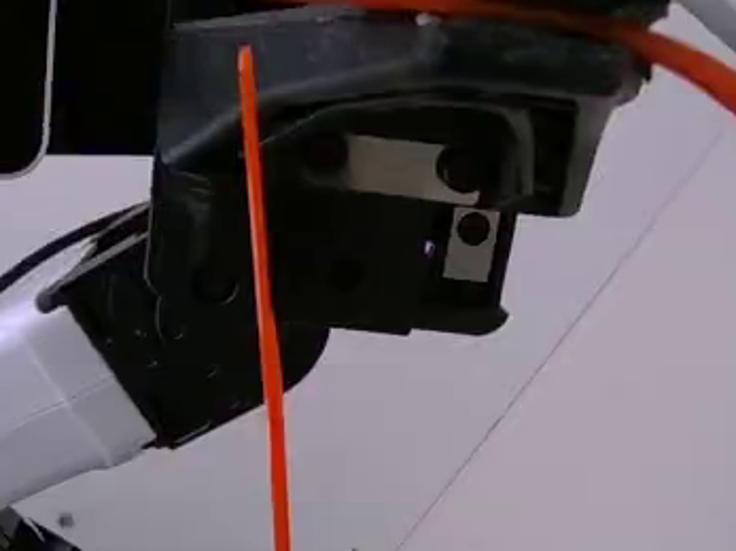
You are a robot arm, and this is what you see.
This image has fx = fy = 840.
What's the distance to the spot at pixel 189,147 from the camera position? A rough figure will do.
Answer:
I'd estimate 0.12 m.
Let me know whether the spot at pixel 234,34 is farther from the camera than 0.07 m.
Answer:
yes
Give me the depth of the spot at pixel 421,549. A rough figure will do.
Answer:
Roughly 0.82 m from the viewpoint.
